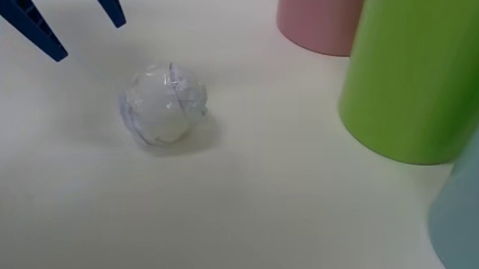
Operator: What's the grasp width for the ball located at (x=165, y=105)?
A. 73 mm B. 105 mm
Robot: A
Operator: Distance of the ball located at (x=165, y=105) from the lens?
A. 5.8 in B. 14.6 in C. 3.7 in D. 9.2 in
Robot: B
